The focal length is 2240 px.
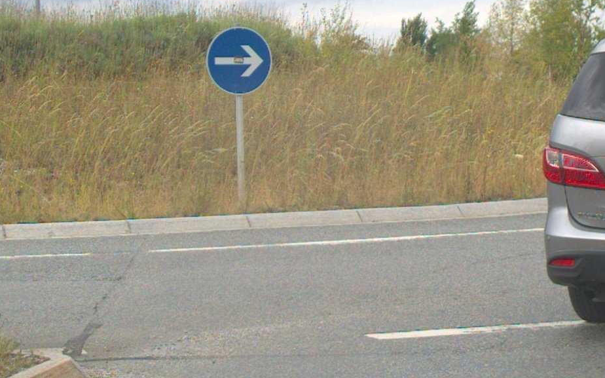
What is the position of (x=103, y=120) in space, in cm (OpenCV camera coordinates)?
(-198, -68, 2231)

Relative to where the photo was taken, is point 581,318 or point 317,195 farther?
point 317,195

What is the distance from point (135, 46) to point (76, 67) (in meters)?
2.36

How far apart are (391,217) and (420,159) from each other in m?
3.63

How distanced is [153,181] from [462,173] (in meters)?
2.88

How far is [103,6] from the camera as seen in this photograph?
30.7 metres

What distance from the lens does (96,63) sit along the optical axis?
25312 mm

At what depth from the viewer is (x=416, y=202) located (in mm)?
19373

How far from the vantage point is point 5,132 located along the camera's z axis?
21.9 meters

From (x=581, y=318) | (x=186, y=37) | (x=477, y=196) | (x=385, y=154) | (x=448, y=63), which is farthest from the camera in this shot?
(x=448, y=63)

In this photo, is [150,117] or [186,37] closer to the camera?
[150,117]

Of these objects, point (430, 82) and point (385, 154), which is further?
point (430, 82)

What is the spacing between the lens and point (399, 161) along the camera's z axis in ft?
72.8

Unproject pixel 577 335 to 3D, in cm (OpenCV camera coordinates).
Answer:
(136, 72, 1117)

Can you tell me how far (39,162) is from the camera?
21174 mm

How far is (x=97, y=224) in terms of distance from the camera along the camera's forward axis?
58.4 feet

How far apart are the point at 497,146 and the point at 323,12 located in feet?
30.5

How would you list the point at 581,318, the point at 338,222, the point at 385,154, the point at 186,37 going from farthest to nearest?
the point at 186,37
the point at 385,154
the point at 338,222
the point at 581,318

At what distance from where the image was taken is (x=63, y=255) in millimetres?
16217

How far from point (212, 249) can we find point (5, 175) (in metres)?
4.55

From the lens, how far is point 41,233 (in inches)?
690

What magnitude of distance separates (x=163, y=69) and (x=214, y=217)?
7.45 m

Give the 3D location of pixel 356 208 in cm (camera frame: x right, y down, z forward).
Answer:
(46, 17, 1911)
